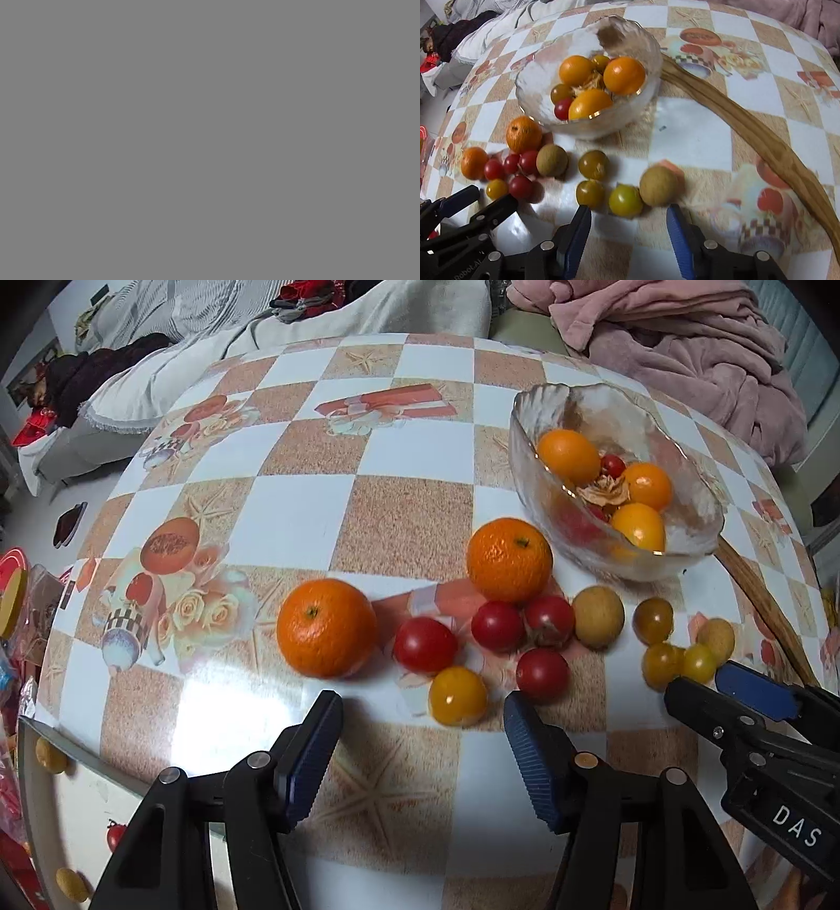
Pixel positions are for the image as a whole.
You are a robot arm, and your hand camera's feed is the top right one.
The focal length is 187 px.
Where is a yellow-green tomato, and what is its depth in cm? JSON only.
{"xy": [625, 200], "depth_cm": 11.6}
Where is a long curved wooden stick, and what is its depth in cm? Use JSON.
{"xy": [769, 143], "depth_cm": 11.8}
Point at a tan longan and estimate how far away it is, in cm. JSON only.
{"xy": [658, 186], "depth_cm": 11.3}
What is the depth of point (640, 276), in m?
0.113
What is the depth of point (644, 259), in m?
0.117
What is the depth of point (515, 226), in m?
0.142
